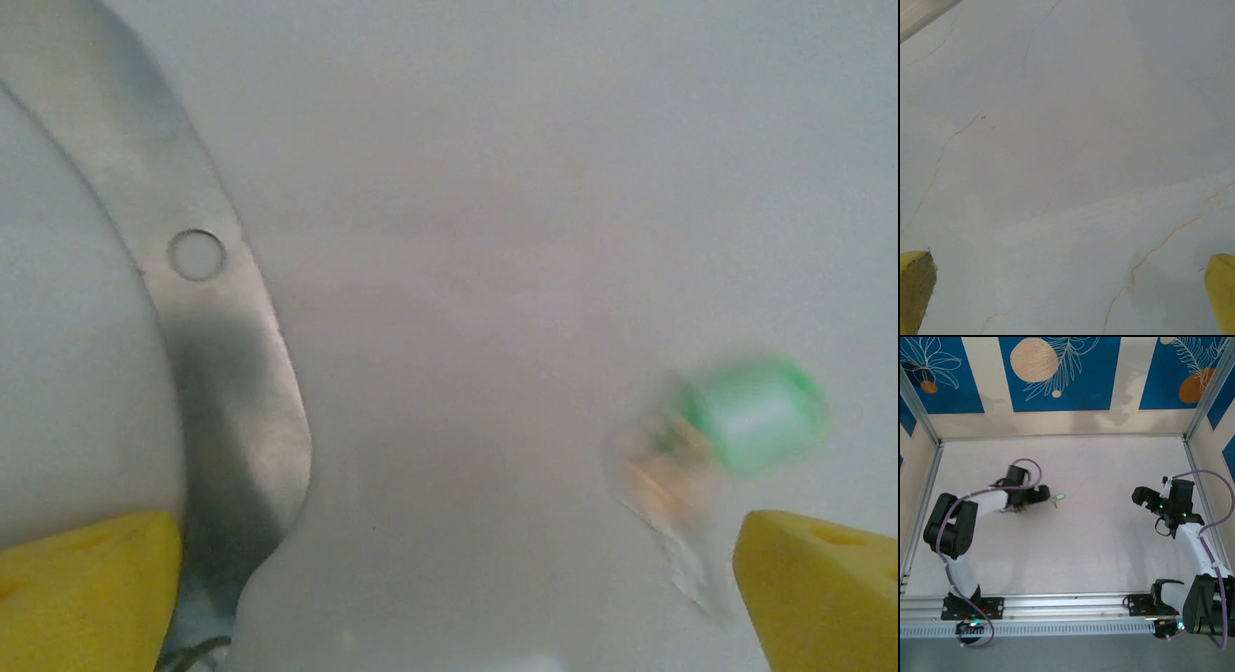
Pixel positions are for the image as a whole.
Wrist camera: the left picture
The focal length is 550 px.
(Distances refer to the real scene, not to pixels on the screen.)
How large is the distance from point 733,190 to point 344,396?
0.394 feet

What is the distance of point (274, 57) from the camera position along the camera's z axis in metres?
0.102

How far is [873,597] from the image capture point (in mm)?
64

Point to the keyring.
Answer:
[211, 322]

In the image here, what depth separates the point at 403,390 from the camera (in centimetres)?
11.1

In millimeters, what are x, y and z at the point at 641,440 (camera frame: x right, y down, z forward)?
(48, 26, 136)

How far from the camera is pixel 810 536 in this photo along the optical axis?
3.04 inches

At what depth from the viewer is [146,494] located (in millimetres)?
92

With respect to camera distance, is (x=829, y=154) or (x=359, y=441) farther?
(x=829, y=154)

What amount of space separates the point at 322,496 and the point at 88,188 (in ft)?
0.219

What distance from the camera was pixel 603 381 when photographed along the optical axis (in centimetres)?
13.2

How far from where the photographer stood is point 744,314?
0.152 meters

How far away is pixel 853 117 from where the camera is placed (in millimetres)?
175

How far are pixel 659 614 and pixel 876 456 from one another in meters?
0.098

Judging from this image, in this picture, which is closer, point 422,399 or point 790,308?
point 422,399

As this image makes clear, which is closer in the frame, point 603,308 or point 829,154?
point 603,308

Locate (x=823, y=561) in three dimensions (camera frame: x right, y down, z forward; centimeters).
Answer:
(5.0, 3.0, 7.3)

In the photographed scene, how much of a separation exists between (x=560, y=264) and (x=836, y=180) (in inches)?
4.31
